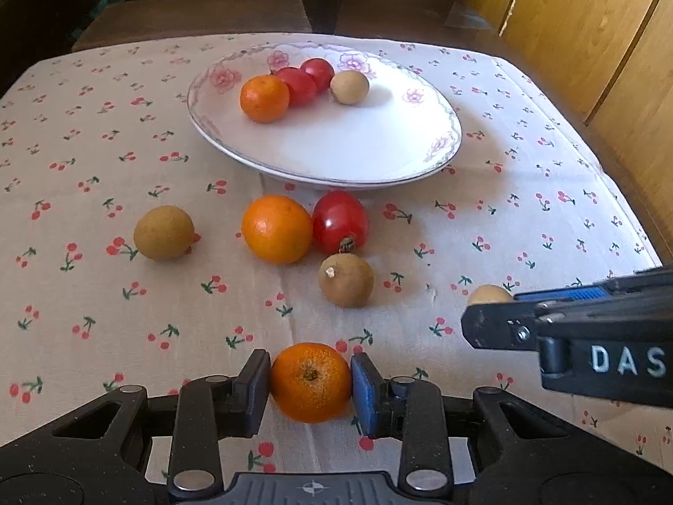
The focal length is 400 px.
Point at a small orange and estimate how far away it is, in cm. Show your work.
Position in the image: (310, 380)
Edge pixels: (310, 342), (310, 423)
Size in pixels = 423 - 342 = 81 px
Real size ~ 3.1 cm
Depth = focal length * real size / size in pixels = 400 * 3.1 / 81 = 15.3 cm
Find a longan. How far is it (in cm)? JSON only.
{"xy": [163, 233], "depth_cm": 18.1}
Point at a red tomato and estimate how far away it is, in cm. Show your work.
Position in the image: (340, 221)
Edge pixels: (313, 224), (367, 219)
Size in pixels = sqrt((367 - 313)**2 + (224 - 219)**2) = 54 px
Real size ~ 2.8 cm
Depth = focal length * real size / size in pixels = 400 * 2.8 / 54 = 20.7 cm
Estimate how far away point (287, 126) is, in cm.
26.3
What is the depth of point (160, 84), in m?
0.297
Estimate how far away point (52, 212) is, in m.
0.200
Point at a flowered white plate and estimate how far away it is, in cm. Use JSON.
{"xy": [366, 159], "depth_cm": 25.4}
